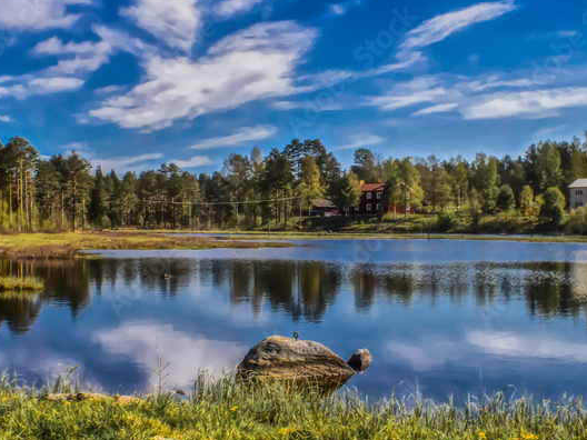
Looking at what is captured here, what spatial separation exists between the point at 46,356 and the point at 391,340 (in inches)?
406

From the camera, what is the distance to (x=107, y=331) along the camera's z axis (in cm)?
1888

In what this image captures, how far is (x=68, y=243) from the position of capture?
56.8m

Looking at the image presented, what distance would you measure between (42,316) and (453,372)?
606 inches

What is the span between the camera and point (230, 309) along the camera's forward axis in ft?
78.9

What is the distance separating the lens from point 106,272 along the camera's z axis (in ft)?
121

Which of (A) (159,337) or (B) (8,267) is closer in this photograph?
(A) (159,337)

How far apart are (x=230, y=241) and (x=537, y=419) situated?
66467 millimetres

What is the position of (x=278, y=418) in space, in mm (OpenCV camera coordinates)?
(-243, 3079, 8726)

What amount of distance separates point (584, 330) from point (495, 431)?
12.8 meters

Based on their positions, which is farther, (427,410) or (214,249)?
(214,249)

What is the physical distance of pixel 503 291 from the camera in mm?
28371

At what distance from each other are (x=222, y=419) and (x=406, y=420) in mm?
2867

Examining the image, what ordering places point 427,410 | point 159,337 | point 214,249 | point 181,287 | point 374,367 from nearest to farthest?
point 427,410 < point 374,367 < point 159,337 < point 181,287 < point 214,249

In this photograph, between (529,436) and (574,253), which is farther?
(574,253)

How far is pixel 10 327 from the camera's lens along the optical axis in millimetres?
19000

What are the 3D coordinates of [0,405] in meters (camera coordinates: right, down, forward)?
(-4.23, 2.67, 7.98)

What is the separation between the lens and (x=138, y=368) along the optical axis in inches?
564

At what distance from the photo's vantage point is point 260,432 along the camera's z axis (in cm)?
761

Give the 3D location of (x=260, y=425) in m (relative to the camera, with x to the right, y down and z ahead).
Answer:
(-0.49, 3.03, 8.31)

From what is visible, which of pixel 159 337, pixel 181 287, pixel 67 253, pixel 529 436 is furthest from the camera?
pixel 67 253

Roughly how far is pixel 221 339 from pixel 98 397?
8.68 m

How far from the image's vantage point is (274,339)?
14.2 meters
